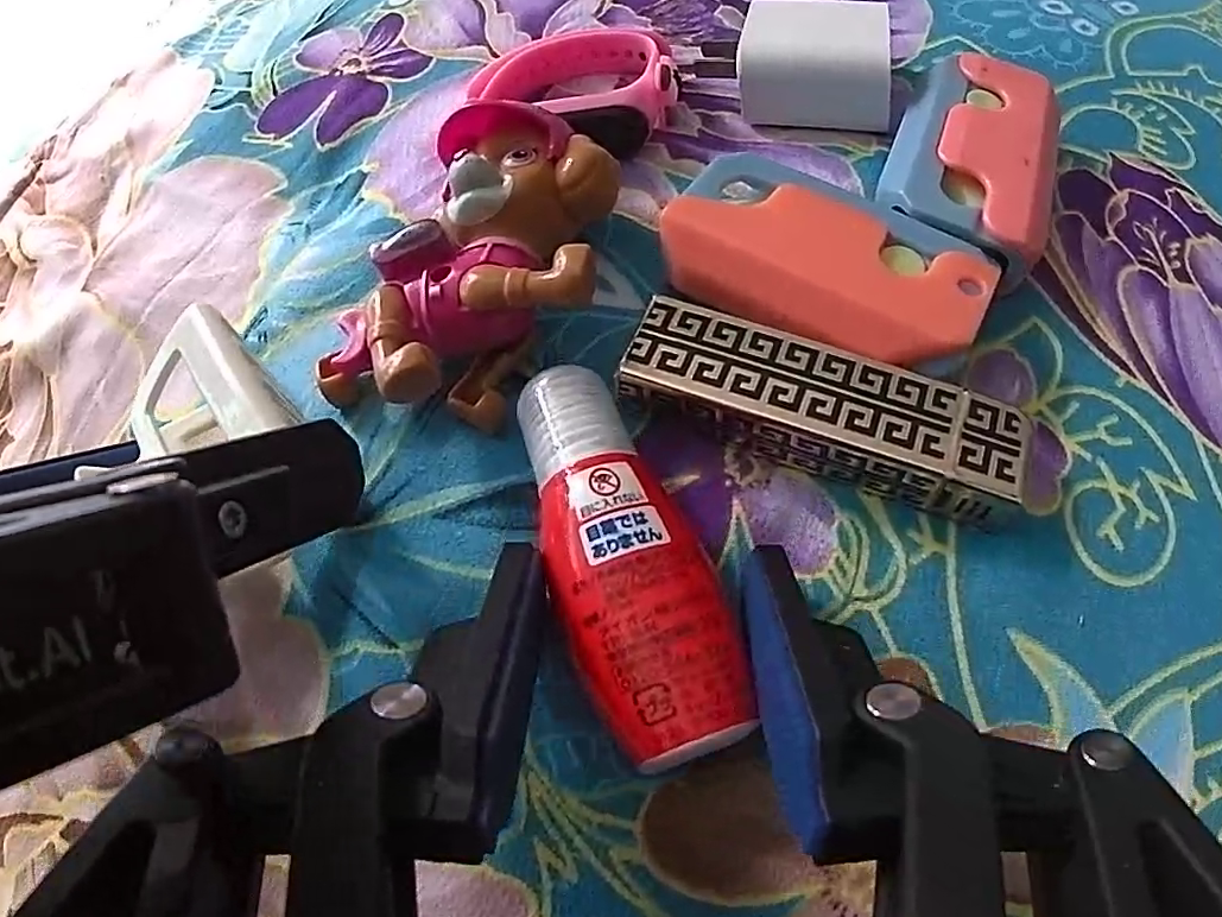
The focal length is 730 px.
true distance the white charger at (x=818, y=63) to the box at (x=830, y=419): 10.6 cm
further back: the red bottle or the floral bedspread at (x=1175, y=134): the floral bedspread
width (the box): 2.3 cm
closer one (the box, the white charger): the box
